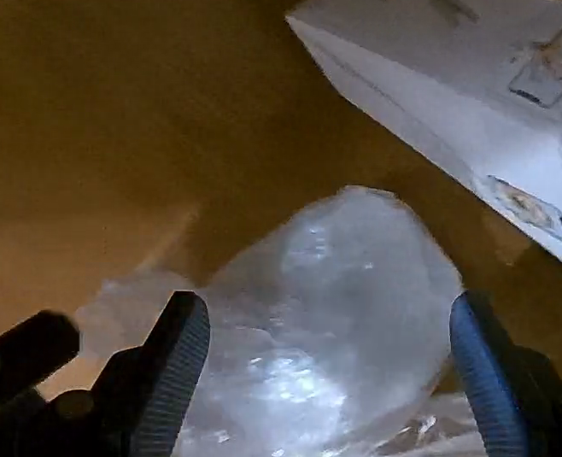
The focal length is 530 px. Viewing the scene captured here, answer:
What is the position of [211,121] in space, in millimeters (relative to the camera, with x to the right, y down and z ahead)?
(-37, -55, 271)

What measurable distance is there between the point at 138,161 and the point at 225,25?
3.30 inches

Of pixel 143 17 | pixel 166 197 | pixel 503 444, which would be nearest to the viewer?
pixel 503 444

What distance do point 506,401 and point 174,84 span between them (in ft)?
0.721

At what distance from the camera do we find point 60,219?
0.270 metres

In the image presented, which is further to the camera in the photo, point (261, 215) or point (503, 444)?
point (261, 215)

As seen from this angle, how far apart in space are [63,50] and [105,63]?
2.2 cm

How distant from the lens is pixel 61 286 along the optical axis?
29.0cm

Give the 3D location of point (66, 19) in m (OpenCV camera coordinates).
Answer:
(-0.104, -0.095, 0.220)

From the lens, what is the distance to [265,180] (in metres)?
0.283

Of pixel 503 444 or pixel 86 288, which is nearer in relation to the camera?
pixel 503 444

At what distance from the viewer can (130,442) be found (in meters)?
0.077

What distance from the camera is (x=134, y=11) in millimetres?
228

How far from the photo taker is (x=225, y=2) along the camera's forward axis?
23.9 cm

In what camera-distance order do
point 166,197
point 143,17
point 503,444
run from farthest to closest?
point 166,197
point 143,17
point 503,444

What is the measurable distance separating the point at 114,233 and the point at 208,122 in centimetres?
8.2

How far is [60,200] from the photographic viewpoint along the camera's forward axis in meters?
0.265

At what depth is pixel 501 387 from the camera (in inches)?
3.40

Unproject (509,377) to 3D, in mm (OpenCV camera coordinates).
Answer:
(41, 28, 88)

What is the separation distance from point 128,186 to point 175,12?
9.5 cm

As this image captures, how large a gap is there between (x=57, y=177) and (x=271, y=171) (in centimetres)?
11.5

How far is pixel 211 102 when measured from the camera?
265 millimetres

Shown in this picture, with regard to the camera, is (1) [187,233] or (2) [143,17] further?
(1) [187,233]
